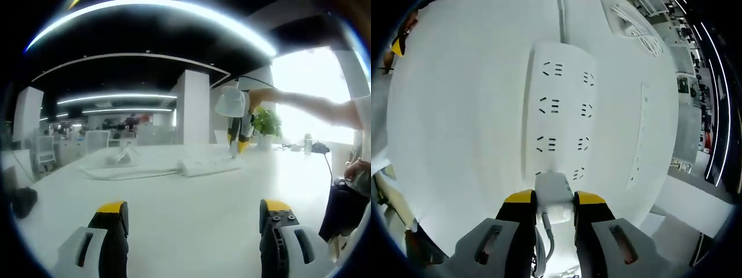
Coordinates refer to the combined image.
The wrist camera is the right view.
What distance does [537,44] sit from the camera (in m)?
0.138

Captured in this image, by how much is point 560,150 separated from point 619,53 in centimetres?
25.3

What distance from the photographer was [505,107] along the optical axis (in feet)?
0.473

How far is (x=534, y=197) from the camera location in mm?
96

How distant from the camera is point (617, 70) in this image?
8.00 inches

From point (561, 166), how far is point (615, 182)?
0.200 m

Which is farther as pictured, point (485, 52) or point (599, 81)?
point (599, 81)

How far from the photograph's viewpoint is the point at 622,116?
9.13 inches

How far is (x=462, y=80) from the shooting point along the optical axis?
11.1cm

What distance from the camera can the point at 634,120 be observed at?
0.835 feet

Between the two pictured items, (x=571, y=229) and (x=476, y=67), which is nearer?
(x=476, y=67)

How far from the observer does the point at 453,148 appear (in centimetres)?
12.3

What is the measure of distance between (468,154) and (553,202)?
0.424 ft

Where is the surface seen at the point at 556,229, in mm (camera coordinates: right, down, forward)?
(-1, 217, 232)

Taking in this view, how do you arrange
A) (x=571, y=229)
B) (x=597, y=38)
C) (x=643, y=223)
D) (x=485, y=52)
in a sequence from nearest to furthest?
(x=485, y=52)
(x=597, y=38)
(x=571, y=229)
(x=643, y=223)

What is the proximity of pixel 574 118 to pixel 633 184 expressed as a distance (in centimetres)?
33.6

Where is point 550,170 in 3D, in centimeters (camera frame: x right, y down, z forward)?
(-0.8, 4.1, 15.7)

